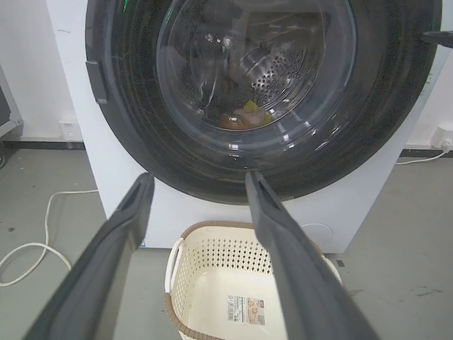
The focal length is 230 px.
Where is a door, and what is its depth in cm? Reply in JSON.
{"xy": [129, 117], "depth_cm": 37.7}
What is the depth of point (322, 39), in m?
0.348
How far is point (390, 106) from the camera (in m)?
0.337
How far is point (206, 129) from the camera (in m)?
0.446
